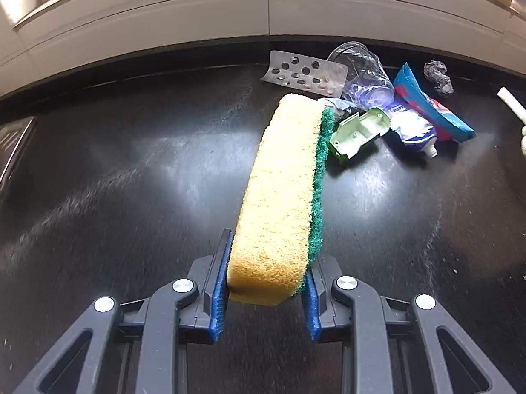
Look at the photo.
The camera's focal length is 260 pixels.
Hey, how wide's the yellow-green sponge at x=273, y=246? 3.0 cm
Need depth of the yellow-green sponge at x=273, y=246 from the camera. 8.1 cm
